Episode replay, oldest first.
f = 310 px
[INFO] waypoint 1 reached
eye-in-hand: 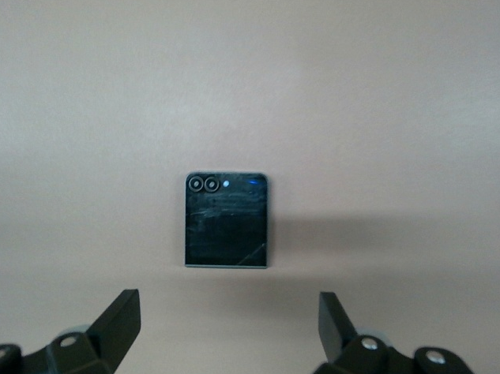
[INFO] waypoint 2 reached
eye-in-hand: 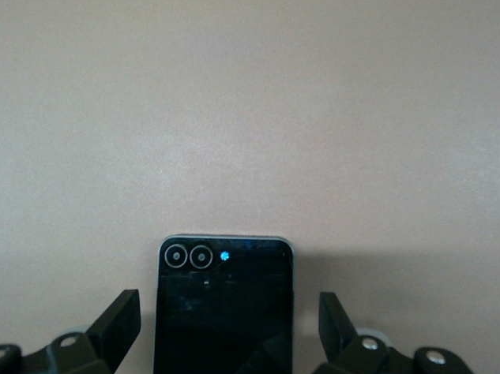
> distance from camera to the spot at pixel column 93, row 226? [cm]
Maybe 17.5cm.
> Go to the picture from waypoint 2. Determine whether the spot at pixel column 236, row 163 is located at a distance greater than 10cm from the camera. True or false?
True
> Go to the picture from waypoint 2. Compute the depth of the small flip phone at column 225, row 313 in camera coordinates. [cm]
Looks like 15.8cm.
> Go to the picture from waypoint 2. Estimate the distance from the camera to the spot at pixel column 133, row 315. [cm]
About 14.2cm.
